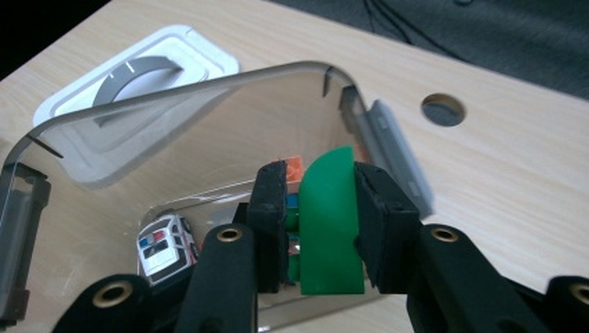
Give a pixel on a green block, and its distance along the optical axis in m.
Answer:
(331,222), 0.088 m

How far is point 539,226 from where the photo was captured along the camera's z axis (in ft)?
0.90

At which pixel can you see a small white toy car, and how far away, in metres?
[163,244], 0.249 metres

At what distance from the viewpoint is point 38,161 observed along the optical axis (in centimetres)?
20.7

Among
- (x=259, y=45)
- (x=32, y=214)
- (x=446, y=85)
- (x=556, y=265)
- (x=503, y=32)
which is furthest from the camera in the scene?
(x=503, y=32)

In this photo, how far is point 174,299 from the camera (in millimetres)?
62

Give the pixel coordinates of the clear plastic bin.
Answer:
[209, 131]

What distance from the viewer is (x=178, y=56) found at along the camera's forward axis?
1.356ft

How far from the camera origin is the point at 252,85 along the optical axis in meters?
0.22

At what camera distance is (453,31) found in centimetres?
130.2

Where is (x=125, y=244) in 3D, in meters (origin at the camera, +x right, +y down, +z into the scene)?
(-0.165, 0.077, 0.295)

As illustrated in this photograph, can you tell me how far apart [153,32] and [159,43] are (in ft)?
0.14

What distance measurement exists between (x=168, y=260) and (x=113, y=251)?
9.1cm

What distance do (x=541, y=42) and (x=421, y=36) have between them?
471 mm

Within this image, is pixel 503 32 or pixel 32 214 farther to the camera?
pixel 503 32

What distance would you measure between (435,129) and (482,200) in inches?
3.52

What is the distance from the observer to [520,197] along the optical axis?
0.29 metres

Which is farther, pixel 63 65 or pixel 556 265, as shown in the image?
pixel 63 65

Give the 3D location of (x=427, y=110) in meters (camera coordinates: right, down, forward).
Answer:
(0.160, -0.068, 0.358)

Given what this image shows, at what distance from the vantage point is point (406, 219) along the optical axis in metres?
0.07
